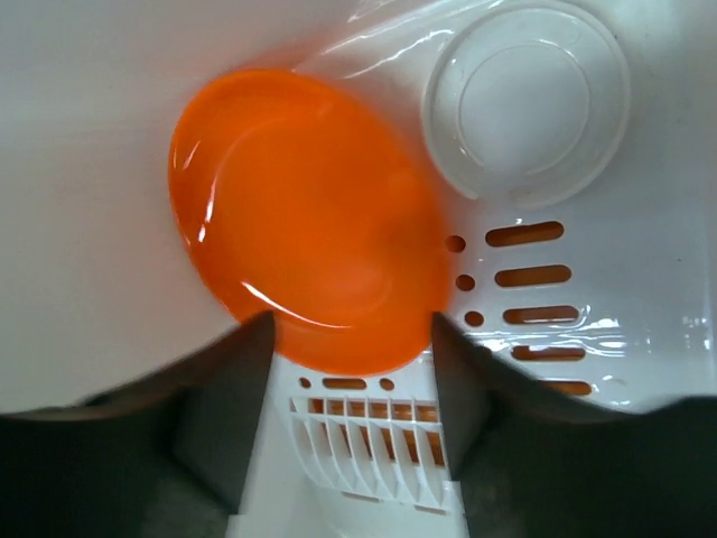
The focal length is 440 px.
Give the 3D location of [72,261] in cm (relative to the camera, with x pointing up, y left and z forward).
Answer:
(0.2, 13.2, 19.3)

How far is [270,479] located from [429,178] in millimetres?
211

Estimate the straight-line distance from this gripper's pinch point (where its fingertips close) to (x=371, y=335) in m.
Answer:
0.07

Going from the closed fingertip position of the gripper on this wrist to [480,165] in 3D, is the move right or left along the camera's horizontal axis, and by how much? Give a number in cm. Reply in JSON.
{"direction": "right", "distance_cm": 5.0}

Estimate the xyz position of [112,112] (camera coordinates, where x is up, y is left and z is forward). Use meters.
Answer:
(0.064, 0.106, 0.181)

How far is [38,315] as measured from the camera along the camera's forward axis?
18.4 centimetres

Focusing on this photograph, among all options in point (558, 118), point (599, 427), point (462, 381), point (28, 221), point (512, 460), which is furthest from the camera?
point (28, 221)

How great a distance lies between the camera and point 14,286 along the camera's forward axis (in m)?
0.18

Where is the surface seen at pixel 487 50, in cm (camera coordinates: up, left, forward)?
(7.7, -4.3, 15.6)

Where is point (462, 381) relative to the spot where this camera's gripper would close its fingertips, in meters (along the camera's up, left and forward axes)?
(-0.006, -0.026, -0.054)

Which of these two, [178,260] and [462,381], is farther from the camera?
[178,260]

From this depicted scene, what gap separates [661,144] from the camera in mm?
144

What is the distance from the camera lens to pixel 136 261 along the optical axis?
212 millimetres

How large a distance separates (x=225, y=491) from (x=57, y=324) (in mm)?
140

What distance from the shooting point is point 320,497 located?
29.7cm

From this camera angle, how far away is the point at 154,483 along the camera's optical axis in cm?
6.6

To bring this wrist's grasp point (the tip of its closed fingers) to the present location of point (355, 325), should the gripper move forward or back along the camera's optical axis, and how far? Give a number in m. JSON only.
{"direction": "forward", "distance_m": 0.073}

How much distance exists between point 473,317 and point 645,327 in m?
0.07

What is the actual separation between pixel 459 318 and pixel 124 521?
0.522 feet

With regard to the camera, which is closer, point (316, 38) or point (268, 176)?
point (316, 38)

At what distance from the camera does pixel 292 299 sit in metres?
0.23

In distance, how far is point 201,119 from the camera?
199 millimetres

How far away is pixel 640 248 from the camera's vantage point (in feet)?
0.52

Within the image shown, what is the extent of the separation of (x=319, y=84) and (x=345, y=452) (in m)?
0.21

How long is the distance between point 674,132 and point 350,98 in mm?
118

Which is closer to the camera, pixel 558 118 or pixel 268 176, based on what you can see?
pixel 558 118

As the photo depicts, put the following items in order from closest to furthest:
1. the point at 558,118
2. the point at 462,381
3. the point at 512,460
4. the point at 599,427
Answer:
1. the point at 599,427
2. the point at 512,460
3. the point at 462,381
4. the point at 558,118
